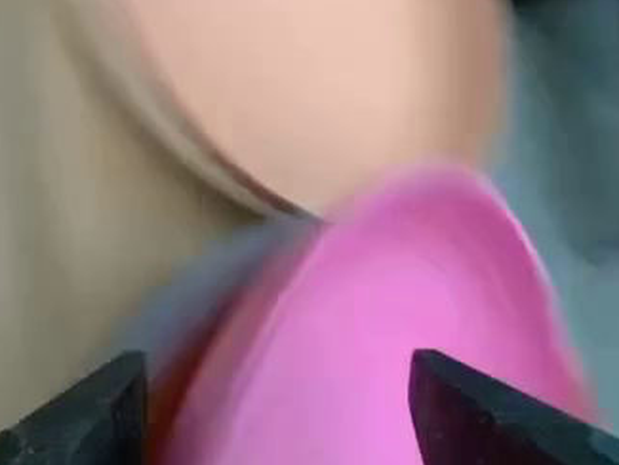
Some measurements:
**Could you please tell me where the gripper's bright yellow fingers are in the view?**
They're at the bottom, but dark, not yellow.

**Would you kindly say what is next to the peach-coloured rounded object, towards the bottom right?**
A bright pink object with a curved edge.

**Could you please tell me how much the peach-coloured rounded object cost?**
Sorry, the photo can't show its price.

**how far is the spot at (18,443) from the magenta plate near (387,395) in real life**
128 mm.

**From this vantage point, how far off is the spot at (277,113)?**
217 mm.

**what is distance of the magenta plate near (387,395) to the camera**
180 mm.

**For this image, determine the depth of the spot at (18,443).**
67 mm.

